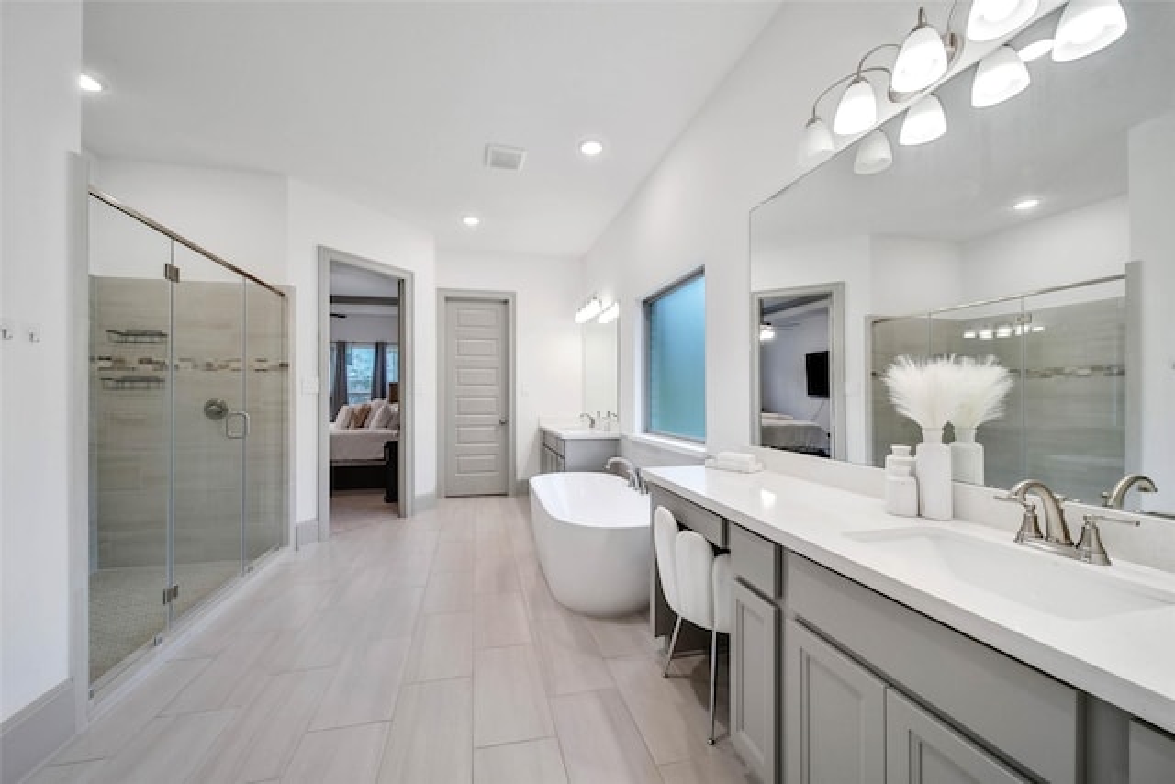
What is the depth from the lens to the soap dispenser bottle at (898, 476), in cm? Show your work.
Edge pixels: (899, 444), (901, 516)
True size across the line of sight ≈ 20.7 cm
Size in the image = √((901 − 899)² + (516 − 444)²) = 72 px
Focal length ≈ 460 px
Distance = focal length × true size / size in the image = 460 × 20.7 / 72 = 132.2 cm
